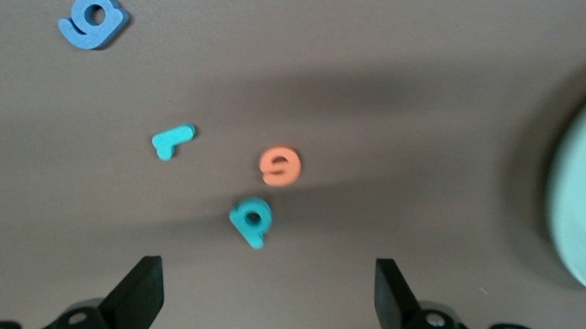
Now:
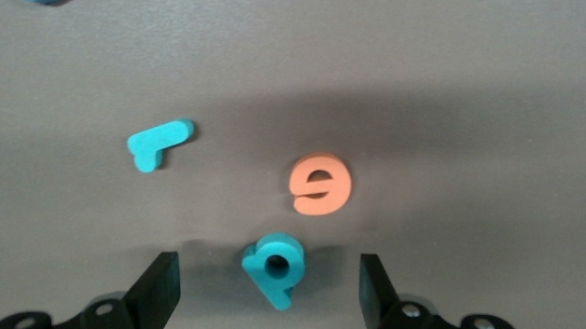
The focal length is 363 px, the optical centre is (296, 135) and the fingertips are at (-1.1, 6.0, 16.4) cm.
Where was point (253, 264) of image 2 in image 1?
[236, 218]
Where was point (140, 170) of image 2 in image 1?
[160, 158]
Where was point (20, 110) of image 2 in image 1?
[77, 122]
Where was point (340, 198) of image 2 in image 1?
[293, 175]
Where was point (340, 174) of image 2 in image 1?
[293, 159]
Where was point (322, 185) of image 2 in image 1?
[281, 167]
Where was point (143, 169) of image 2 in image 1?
[162, 157]
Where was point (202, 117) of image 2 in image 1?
[201, 122]
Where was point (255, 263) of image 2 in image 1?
[237, 217]
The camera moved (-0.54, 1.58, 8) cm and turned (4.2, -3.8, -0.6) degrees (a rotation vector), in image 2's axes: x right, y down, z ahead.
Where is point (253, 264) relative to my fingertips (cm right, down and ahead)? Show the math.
Match in image 1: (236, 218)
Lens distortion: small
Without the rotation = (236, 218) rotated by (-4.2, 3.8, 0.6) degrees = (259, 245)
Disparity in y = 245 − 264 = -19 px
Pixels from centre = 245 − 135 = 110 px
Depth = (focal length × move down − pixels from centre × move ahead) ÷ disparity = (363 × 1.58 − 110 × 8) ÷ (-19) = (573.54 − 880) ÷ (-19) = -306.46 ÷ (-19) = 16.1 cm
Right of the camera = (x − centre x) × depth ÷ focal length = (253 − 296) × 16.1 ÷ 363 = -1.9 cm
Down from the camera = (y − centre y) × depth ÷ focal length = (264 − 135) × 16.1 ÷ 363 = 5.7 cm
From the fingertips = (right, down, depth) − fingertips = (-1.9, 5.7, 16.1) − (-1.1, 6.0, 16.4) = (-0.8, -0.3, -0.3) cm
Would the fingertips close on that exact spot? yes
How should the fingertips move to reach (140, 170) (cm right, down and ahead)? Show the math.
Match in image 1: (160, 158)
Lens distortion: small
Without the rotation = (160, 158) rotated by (-4.2, 3.8, 0.6) degrees = (186, 183)
Disparity in x = 186 − 140 = 46 px
Pixels from centre = 186 − 296 = -110 px
Depth = (focal length × move right − pixels from centre × move ahead) ÷ disparity = (363 × (-0.54) − (-110) × 8) ÷ 46 = (-196.02 − (-880)) ÷ 46 = 683.98 ÷ 46 = 14.9 cm
Right of the camera = (x − centre x) × depth ÷ focal length = (140 − 296) × 14.9 ÷ 363 = -6.4 cm
Down from the camera = (y − centre y) × depth ÷ focal length = (170 − 135) × 14.9 ÷ 363 = 1.4 cm
From the fingertips = (right, down, depth) − fingertips = (-6.4, 1.4, 14.9) − (-1.1, 6.0, 16.4) = (-5.3, -4.6, -1.5) cm
Would the fingertips close on that exact spot? no
